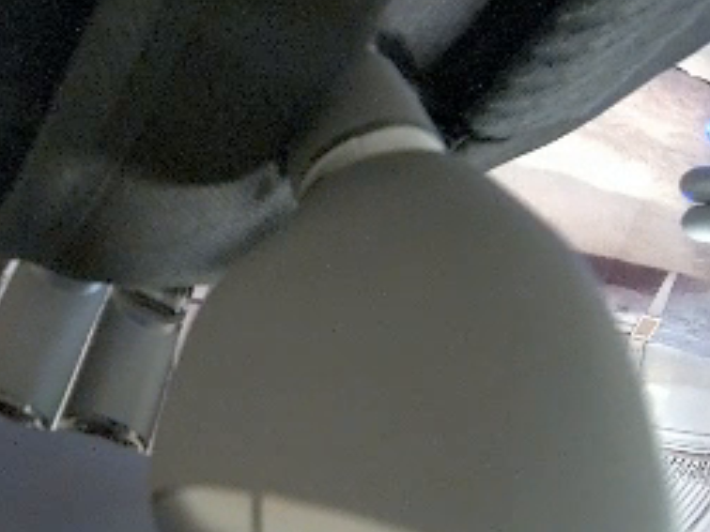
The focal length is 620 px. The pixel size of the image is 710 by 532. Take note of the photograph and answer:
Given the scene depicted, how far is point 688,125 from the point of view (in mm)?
713

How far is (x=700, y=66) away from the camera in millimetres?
690

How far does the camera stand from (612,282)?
73.2 centimetres

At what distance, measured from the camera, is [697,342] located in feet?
2.72

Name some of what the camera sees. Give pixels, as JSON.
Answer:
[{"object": "bag", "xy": [226, 12]}]

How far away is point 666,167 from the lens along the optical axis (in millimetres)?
716

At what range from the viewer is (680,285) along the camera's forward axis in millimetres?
788
